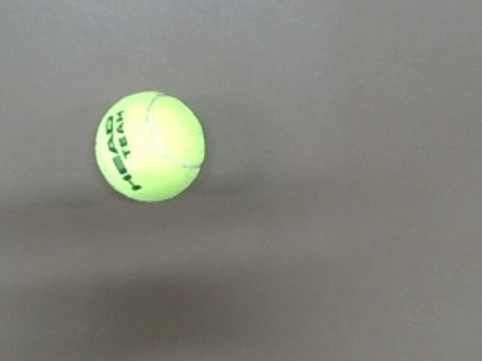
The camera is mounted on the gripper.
**What does the tennis ball measure across?**
approximately 0.063 m

